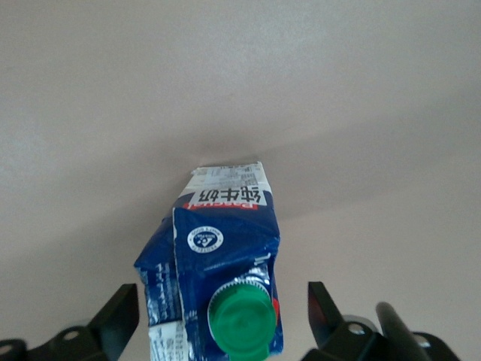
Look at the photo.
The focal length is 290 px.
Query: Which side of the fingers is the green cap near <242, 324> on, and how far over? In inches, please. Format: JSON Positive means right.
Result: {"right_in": 0.4}
